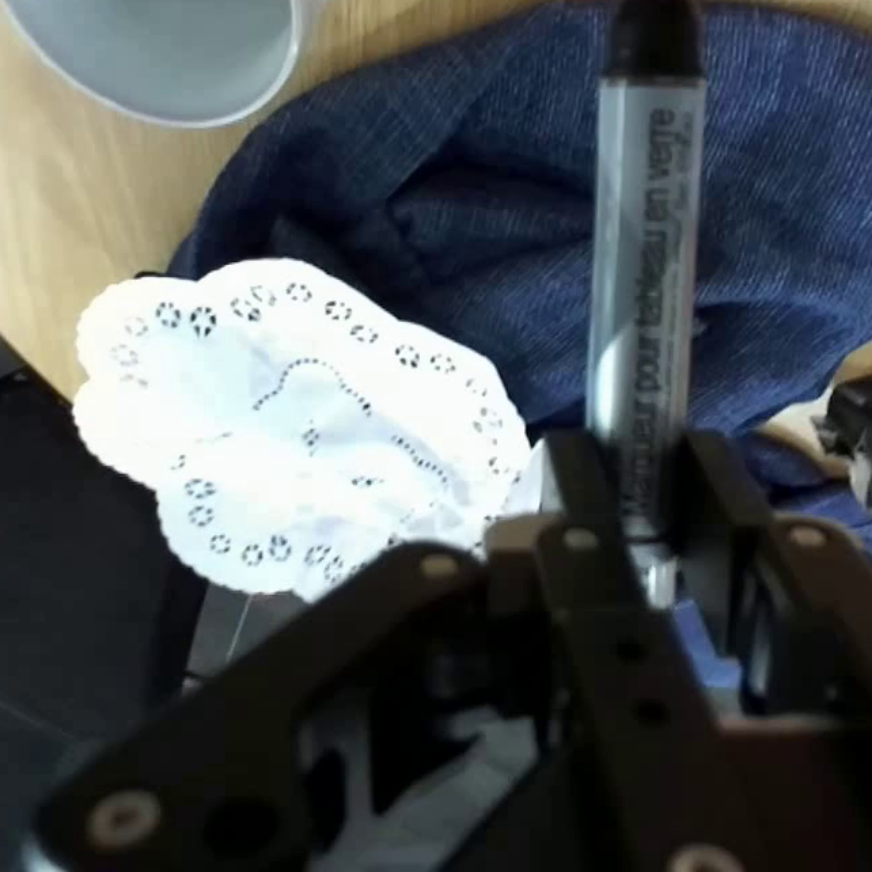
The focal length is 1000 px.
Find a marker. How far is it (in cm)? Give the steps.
Pixel: (647, 261)
Endpoints: (591, 297), (691, 302)
Apparent size = sqrt((691 - 591)^2 + (302 - 297)^2) = 100 px
Actual size: about 1.6 cm
Distance = focal length * actual size / apparent size = 1000 * 1.6 / 100 = 16.0 cm
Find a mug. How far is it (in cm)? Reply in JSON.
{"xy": [144, 3], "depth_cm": 30.6}
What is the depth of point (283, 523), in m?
0.522
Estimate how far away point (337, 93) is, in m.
0.411
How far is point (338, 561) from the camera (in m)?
0.530
